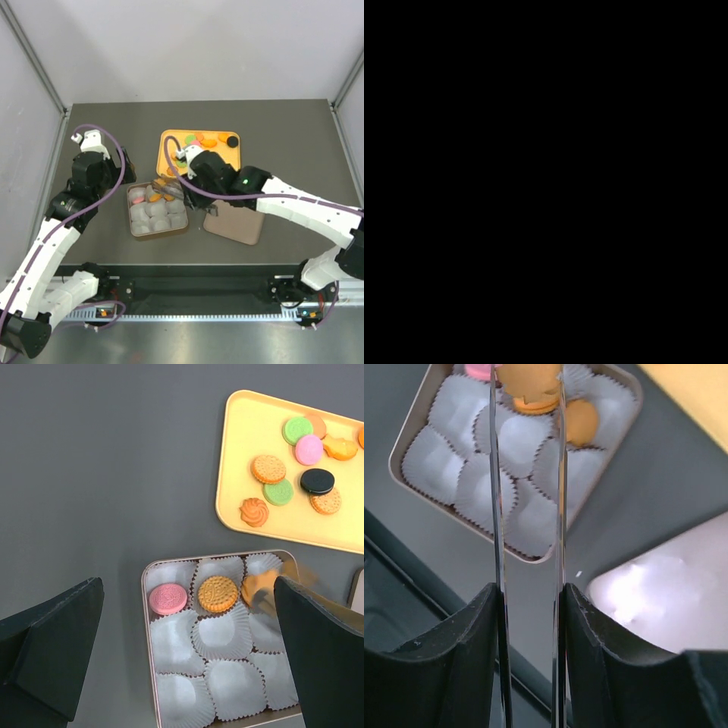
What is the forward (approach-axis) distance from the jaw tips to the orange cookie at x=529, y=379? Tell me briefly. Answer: 13.1 cm or so.
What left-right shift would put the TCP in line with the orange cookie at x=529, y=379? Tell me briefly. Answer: About 0.3 cm to the left, I think.
